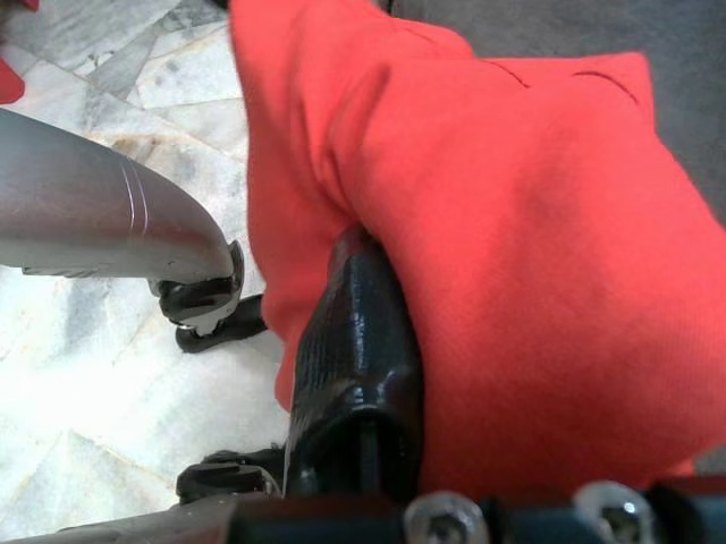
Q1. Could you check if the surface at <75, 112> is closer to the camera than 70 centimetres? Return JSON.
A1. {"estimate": false}

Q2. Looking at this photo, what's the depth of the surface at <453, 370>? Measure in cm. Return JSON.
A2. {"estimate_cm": 5.6}

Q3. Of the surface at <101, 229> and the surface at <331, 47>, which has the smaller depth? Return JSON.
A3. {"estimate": "surface at <331, 47>"}

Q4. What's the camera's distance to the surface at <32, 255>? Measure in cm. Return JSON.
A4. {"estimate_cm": 26.9}

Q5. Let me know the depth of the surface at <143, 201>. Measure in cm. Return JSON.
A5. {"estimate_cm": 32.7}

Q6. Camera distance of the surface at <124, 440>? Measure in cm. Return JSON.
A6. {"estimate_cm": 73.6}

